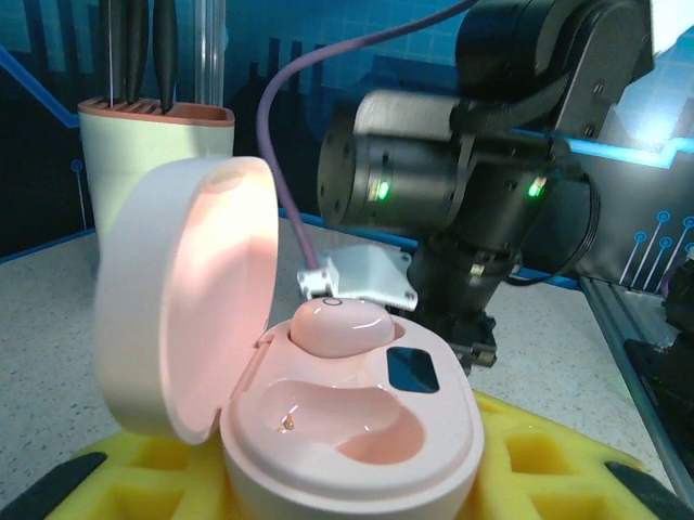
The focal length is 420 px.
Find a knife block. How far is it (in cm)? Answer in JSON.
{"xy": [128, 140], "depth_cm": 35.7}
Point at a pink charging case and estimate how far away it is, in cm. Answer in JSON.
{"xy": [343, 411], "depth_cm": 6.2}
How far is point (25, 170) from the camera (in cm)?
53.1
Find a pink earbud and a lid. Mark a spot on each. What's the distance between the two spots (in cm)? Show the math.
Pink earbud: pixel (331, 327), depth ≈ 7.8 cm
Lid: pixel (187, 284), depth ≈ 6.5 cm
Gap in the image plane ≈ 2.4 cm
Depth gap = 7.8 − 6.5 = 1.3 cm
Distance = √(gap in the image plane² + depth gap²) = √(2.4² + 1.3²) = 2.7 cm
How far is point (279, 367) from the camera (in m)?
0.071
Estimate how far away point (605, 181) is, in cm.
65.9
